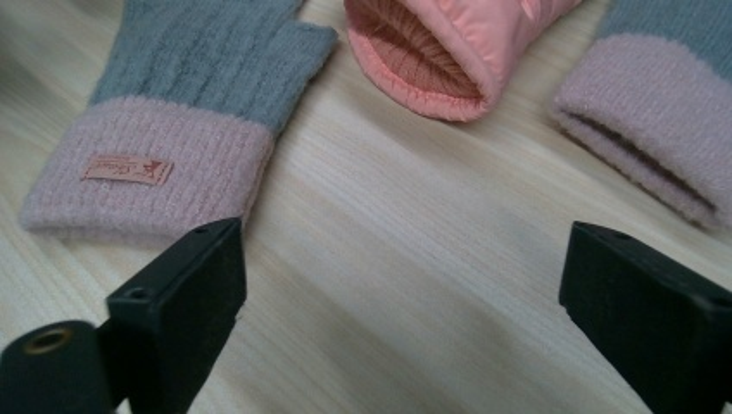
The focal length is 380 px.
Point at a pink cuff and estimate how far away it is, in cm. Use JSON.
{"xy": [211, 147], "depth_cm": 14.0}
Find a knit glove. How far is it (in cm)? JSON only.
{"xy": [156, 163], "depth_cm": 13.4}
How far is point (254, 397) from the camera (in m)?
0.12
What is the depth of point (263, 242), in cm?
13.7
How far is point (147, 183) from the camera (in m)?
0.13
